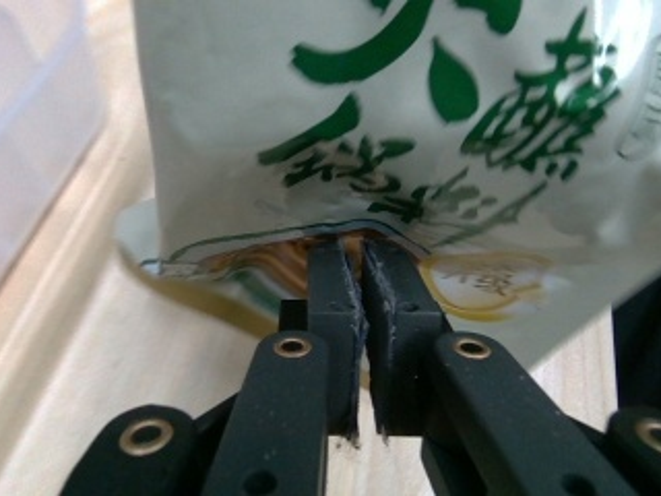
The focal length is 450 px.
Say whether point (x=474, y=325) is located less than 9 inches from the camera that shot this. Yep
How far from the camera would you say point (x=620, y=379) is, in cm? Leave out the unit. 23.9
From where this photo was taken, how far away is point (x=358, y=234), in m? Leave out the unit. 0.100
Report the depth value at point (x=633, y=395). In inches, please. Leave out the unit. 9.1
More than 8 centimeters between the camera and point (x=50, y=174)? Yep
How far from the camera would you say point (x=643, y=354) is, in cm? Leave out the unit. 24.2
